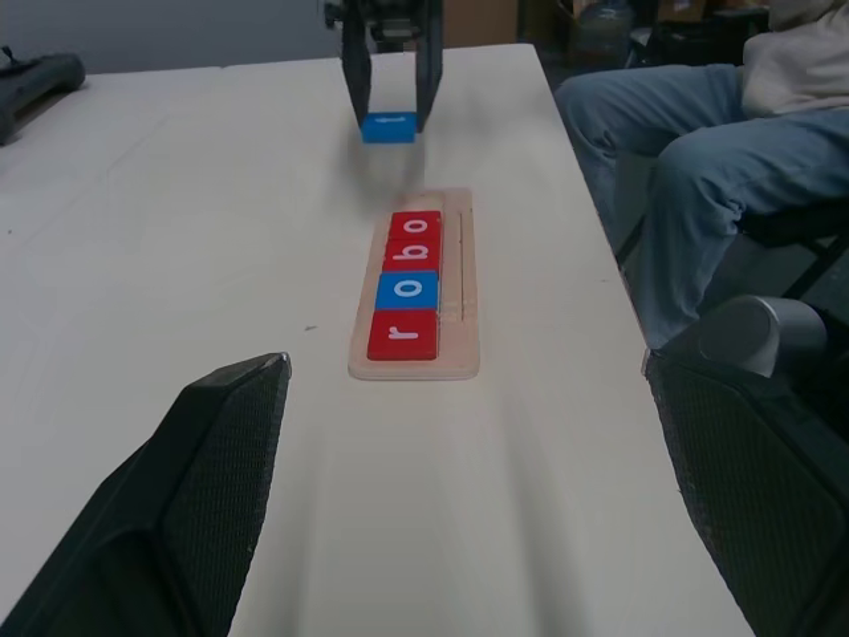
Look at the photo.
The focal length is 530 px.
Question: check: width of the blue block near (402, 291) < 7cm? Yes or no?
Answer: Yes

